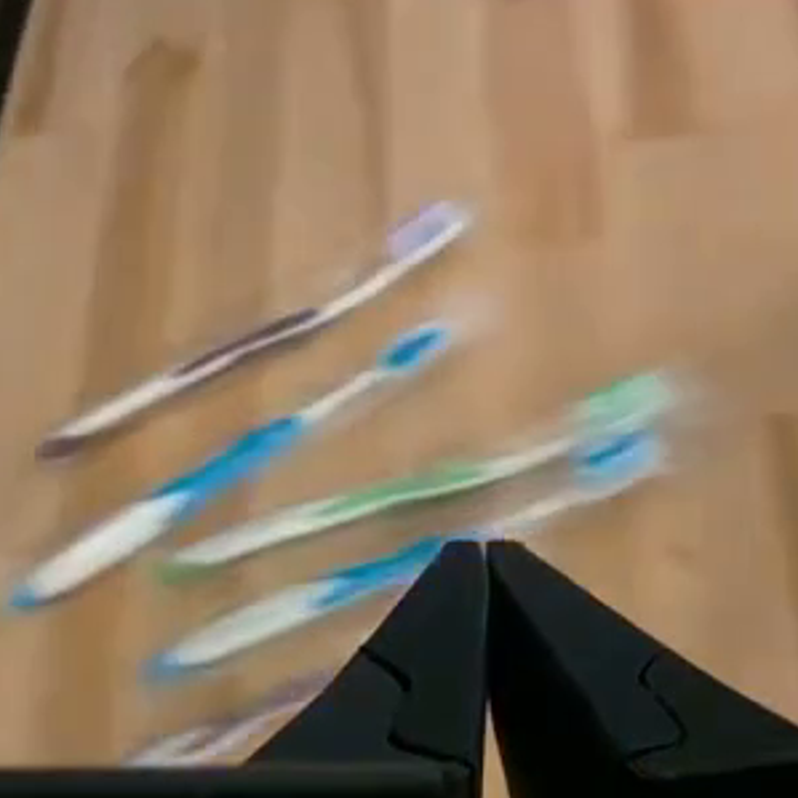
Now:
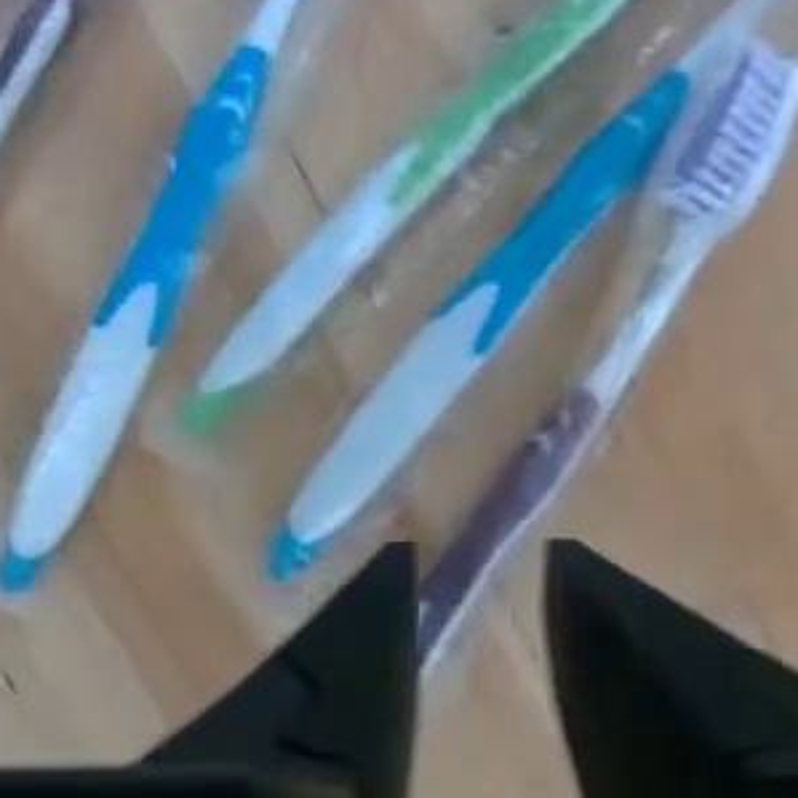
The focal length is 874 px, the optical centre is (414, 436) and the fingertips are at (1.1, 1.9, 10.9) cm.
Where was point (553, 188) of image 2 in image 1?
[399, 549]
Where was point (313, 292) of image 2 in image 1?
[256, 539]
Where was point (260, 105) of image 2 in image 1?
[287, 443]
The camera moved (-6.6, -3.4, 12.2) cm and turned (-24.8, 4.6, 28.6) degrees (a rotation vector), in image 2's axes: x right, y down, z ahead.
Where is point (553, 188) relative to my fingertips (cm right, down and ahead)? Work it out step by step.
In image 1: (399, 549)
Lens distortion: small
Without the rotation = (399, 549) rotated by (24.8, -4.6, -28.6) degrees = (290, 189)
Parallax in x = 290 - 553 = -263 px
Pixels from centre = 290 - 414 = -124 px
Depth = (focal length * move right - pixels from centre * move ahead) / parallax = (874 * (-6.6) - (-124) * 12.2) / (-263) = (-5768.4 - (-1512.8)) / (-263) = -4255.6 / (-263) = 16.2 cm
Right of the camera = (x - centre x) * depth / focal length = (553 - 414) * 16.2 / 874 = 2.6 cm
Down from the camera = (y - centre y) * depth / focal length = (188 - 436) * 16.2 / 874 = -4.6 cm
Offset = (right, down, depth) - fingertips = (2.6, -4.6, 16.2) - (1.1, 1.9, 10.9) = (1.5, -6.5, 5.3) cm
Between the fingers? no
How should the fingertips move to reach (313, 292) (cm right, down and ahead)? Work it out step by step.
In image 1: (256, 539)
Lens distortion: small
Without the rotation = (256, 539) rotated by (24.8, -4.6, -28.6) degrees = (155, 252)
Parallax in x = 155 - 313 = -158 px
Pixels from centre = 155 - 414 = -259 px
Depth = (focal length * move right - pixels from centre * move ahead) / parallax = (874 * (-6.6) - (-259) * 12.2) / (-158) = (-5768.4 - (-3159.8)) / (-158) = -2608.6 / (-158) = 16.5 cm
Right of the camera = (x - centre x) * depth / focal length = (313 - 414) * 16.5 / 874 = -1.9 cm
Down from the camera = (y - centre y) * depth / focal length = (292 - 436) * 16.5 / 874 = -2.7 cm
Offset = (right, down, depth) - fingertips = (-1.9, -2.7, 16.5) - (1.1, 1.9, 10.9) = (-3.0, -4.6, 5.6) cm
Between the fingers? no
